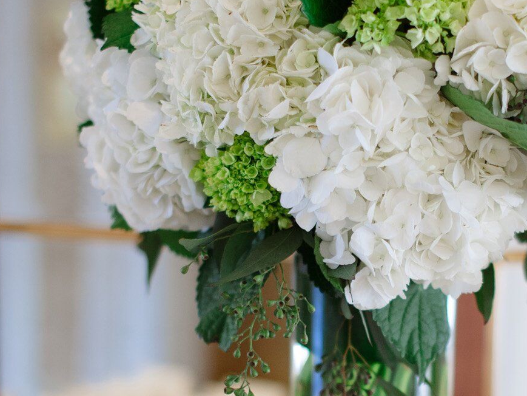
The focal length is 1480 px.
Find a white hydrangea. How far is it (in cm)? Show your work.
Location: (398, 178)
Opposite edges: (308, 96), (490, 261)
Apparent size = √((490 - 308)² + (261 - 96)²) = 246 px
Actual size ≈ 15.5 cm
Depth = focal length · actual size / apparent size = 1480 · 15.5 / 246 = 93.3 cm
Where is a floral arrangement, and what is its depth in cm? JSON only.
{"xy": [378, 91], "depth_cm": 92.1}
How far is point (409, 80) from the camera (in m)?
0.933
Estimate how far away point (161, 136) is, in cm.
97.6
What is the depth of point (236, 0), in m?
0.947
